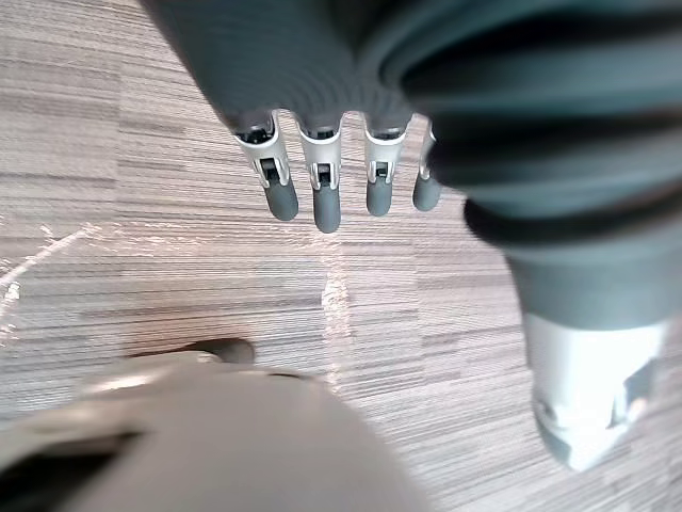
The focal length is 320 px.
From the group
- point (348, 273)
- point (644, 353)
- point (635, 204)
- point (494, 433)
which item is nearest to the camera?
point (635, 204)

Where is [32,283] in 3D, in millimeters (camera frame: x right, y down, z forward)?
(-435, 27, 436)

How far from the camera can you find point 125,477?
12.7 centimetres

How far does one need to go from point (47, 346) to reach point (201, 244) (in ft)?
0.791

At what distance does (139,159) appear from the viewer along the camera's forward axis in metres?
0.498

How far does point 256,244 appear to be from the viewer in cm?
55.6

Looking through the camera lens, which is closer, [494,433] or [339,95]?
[339,95]

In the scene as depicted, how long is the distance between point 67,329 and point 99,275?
0.082 metres

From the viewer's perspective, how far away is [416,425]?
2.142 feet

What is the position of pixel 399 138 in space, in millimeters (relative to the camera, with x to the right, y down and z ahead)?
(18, -46, 118)

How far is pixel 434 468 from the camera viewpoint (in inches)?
25.98

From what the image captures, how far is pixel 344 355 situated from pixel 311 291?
13.7 centimetres

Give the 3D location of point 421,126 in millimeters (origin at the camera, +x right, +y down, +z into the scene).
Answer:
(165, -317, 739)

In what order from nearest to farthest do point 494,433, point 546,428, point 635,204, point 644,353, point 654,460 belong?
point 635,204 → point 644,353 → point 546,428 → point 494,433 → point 654,460

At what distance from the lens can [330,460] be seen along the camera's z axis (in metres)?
0.160

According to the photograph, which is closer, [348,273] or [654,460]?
[348,273]

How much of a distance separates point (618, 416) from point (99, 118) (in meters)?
0.653

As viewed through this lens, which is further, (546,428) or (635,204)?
(546,428)

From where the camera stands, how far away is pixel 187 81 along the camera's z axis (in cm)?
53.7

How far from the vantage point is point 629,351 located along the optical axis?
73 mm

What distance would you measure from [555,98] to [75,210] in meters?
0.595

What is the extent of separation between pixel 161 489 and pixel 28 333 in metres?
0.475

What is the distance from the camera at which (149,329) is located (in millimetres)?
484
